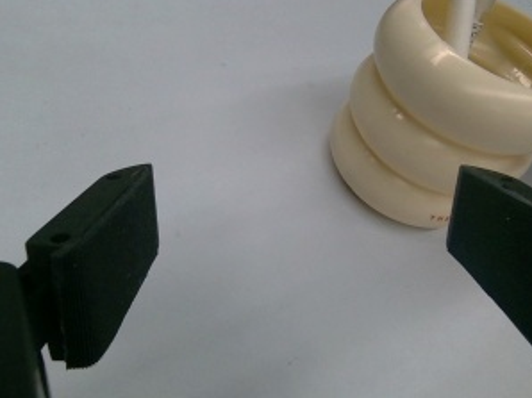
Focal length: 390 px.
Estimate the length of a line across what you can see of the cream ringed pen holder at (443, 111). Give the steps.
Actual size ≈ 12.7 cm
Edge pixels: (410, 223), (513, 9)
Size in the image = √((513 − 410)² + (223 − 9)²) = 237 px
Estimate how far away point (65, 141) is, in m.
0.208
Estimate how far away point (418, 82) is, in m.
0.165
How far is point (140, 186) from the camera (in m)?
0.088
